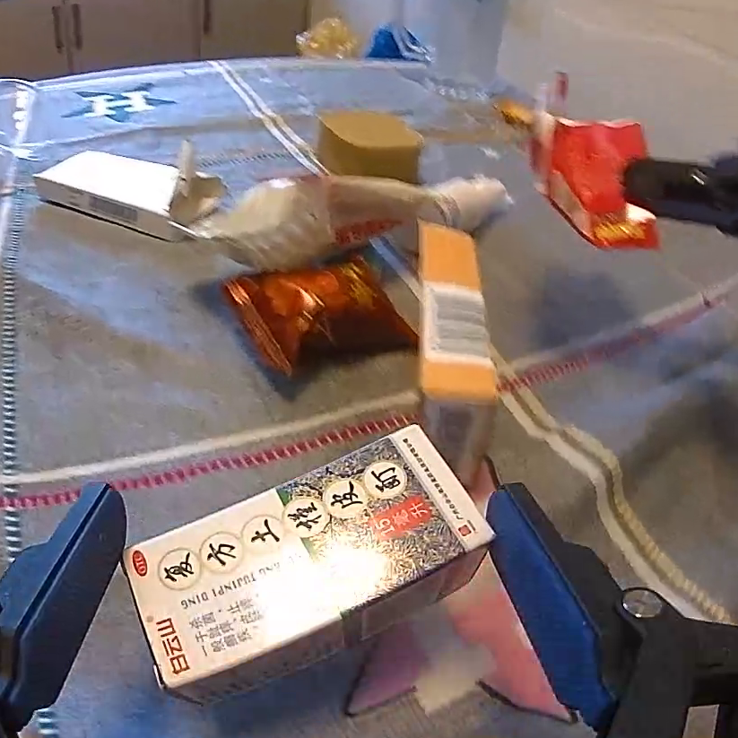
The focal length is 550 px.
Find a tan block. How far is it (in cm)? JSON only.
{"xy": [368, 145], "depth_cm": 34.0}
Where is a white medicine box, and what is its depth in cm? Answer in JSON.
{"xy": [302, 571], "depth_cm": 10.5}
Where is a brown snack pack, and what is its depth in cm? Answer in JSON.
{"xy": [318, 307], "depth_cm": 21.2}
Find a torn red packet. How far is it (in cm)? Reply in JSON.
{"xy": [587, 168], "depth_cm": 22.2}
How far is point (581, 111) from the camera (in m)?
0.66
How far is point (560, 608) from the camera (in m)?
0.08
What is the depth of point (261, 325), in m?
0.22
